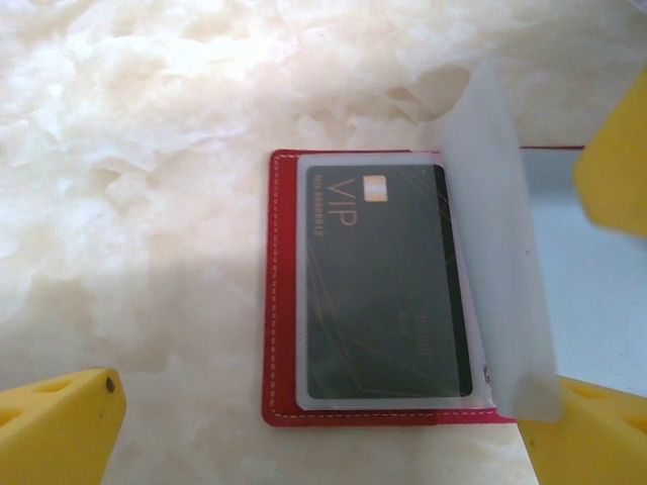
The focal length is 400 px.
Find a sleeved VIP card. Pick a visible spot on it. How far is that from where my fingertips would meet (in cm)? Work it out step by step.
Where the fingertips would meet: at (320, 390), depth ≈ 9.4 cm
Sleeved VIP card: at (382, 337), depth ≈ 13.8 cm
Ahead = object depth - fingertip depth = 13.8 - 9.4 = 4.4 cm
Right of the fingertips ≈ 2.2 cm
Down from the fingertips ≈ -0.2 cm
Straight-line distance = √(ahead² + right² + down²) = √(4.4² + 2.2² + (-0.2)²) = 4.9 cm
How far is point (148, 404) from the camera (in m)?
0.14
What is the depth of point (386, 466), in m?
0.13
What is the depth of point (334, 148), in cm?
17.0
